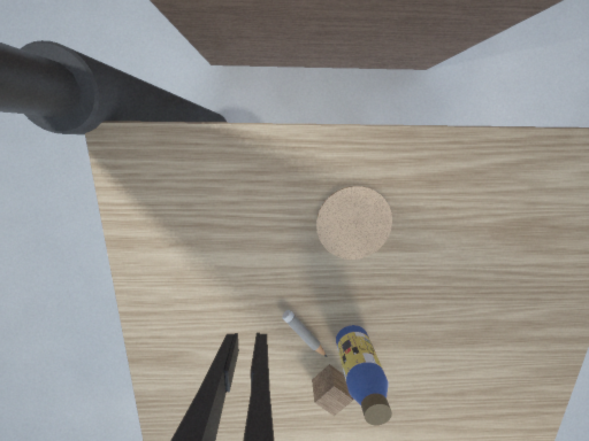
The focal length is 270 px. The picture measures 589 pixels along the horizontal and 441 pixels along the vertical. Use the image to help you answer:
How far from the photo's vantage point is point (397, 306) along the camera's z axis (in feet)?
1.298

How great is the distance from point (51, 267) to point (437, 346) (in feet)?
4.431

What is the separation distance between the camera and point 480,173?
1.139ft

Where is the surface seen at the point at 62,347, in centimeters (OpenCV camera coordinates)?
(-99.9, 54.8, 118.5)

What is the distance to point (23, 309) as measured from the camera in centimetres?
112.9

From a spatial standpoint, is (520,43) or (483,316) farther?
(520,43)

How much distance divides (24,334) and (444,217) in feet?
5.353

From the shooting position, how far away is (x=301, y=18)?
1.838ft

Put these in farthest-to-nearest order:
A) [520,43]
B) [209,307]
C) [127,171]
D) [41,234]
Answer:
[41,234] → [520,43] → [209,307] → [127,171]

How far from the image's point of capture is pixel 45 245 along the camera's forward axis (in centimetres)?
105.7

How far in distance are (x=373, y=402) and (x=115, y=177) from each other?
0.390 meters

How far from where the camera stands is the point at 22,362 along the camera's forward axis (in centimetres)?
119.8

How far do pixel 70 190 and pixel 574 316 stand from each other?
54.91 inches

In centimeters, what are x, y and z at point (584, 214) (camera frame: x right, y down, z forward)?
(38.8, -0.8, 36.7)

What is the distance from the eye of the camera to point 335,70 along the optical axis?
929mm

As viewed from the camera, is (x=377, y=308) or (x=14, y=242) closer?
(x=377, y=308)

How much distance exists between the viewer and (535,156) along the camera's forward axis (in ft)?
1.128

